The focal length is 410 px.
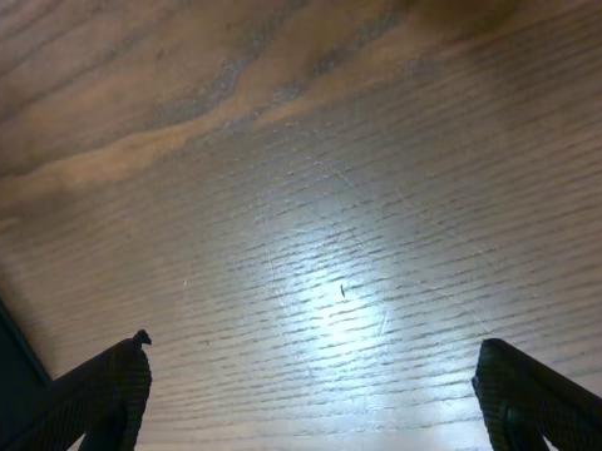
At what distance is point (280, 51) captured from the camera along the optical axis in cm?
15.7

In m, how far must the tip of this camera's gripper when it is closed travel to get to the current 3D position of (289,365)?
0.119

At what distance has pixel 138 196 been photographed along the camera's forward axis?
194 millimetres

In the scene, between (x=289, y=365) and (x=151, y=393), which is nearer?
(x=289, y=365)

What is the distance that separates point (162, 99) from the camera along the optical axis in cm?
17.5

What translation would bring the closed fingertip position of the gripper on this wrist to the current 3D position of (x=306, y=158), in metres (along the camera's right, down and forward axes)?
(0.001, -0.062, 0.075)

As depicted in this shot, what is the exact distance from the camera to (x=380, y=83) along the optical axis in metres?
0.153

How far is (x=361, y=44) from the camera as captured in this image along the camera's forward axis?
0.492ft

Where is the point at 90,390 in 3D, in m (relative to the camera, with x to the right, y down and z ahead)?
(-0.037, 0.029, 0.073)

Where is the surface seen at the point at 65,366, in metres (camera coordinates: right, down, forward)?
(-0.141, 0.085, 0.246)

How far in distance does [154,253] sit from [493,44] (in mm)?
172

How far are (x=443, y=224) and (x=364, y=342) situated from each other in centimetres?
6.9

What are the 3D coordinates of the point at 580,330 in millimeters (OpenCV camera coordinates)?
(117, 44, 167)

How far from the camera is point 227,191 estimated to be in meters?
0.183

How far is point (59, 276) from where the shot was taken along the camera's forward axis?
22.2 centimetres

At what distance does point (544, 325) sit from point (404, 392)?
0.236ft

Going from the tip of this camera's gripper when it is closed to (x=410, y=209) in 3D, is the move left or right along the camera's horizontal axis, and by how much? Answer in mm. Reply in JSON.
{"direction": "right", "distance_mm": 43}

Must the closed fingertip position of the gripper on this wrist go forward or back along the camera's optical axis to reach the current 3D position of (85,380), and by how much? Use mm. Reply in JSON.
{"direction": "back", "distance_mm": 22}

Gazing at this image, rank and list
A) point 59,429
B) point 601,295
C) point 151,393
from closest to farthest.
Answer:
point 59,429 < point 601,295 < point 151,393

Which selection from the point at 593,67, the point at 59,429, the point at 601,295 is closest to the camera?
the point at 59,429

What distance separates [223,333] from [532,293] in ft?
0.478

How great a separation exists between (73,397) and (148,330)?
0.162m

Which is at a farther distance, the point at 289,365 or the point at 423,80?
the point at 289,365

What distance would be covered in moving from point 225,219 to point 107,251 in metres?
0.069

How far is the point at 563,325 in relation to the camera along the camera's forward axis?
0.168 meters

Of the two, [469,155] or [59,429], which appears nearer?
[59,429]

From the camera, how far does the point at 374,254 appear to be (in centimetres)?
17.7
